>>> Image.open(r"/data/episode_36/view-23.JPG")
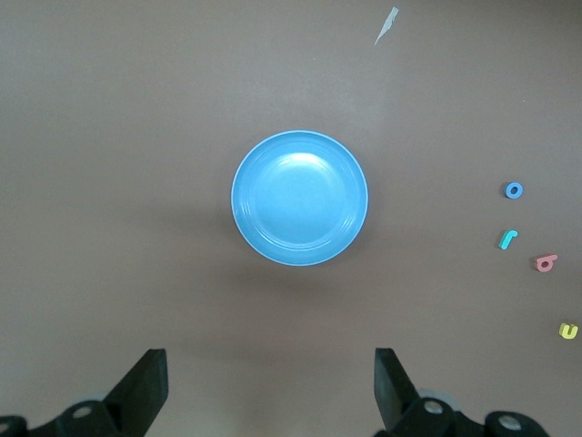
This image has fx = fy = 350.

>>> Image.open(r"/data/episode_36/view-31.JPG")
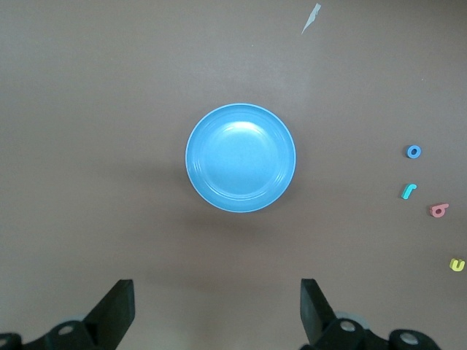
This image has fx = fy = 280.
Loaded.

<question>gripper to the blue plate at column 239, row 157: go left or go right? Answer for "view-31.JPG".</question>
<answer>Right</answer>
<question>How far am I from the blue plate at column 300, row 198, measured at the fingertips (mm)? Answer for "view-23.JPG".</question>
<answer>376 mm</answer>
